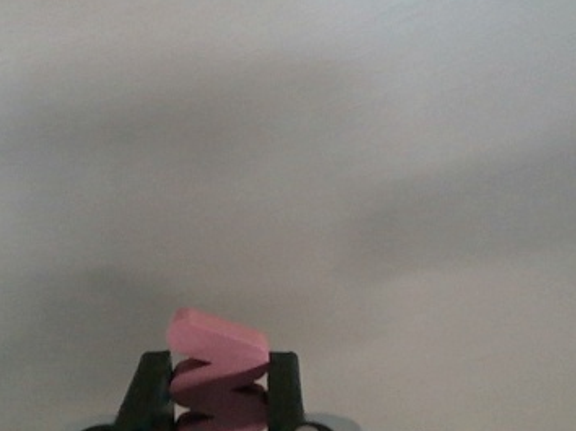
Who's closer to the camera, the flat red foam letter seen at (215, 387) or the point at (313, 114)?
the flat red foam letter seen at (215, 387)
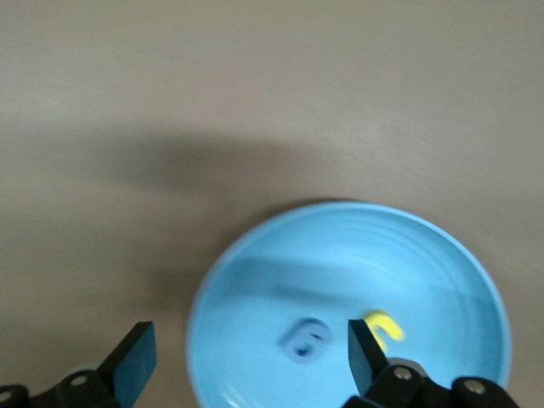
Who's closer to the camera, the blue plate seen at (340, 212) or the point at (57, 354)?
the blue plate seen at (340, 212)
